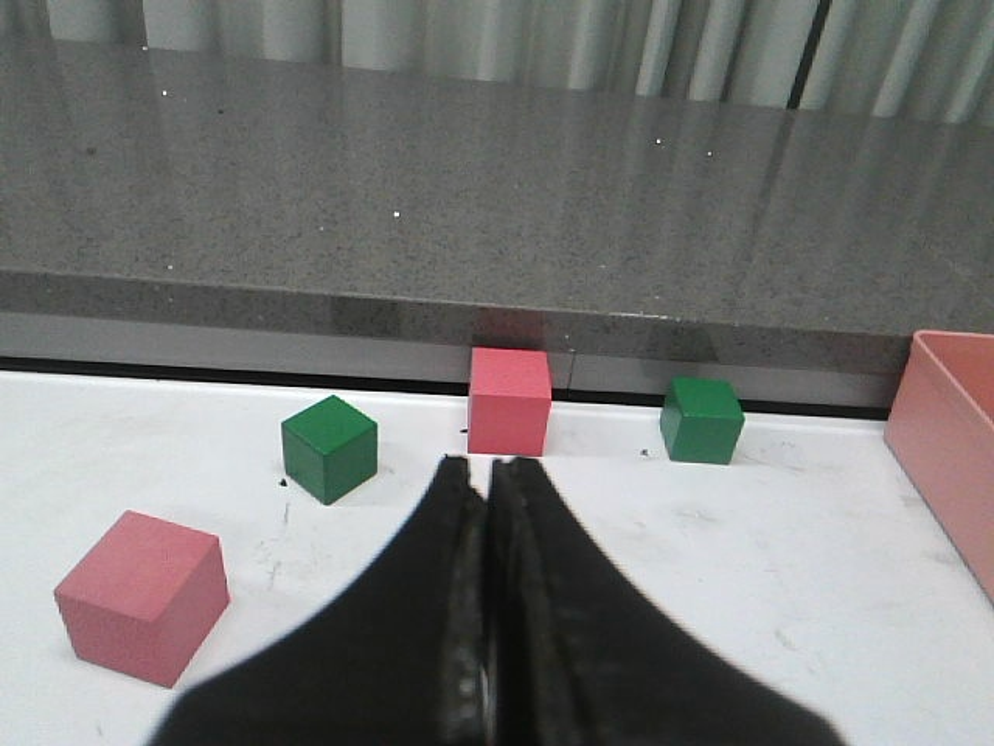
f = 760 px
Measured from the camera, the red cube near 143,599 is 39.3 cm away.
The red cube near 143,599 is approximately 7.9 cm in width.
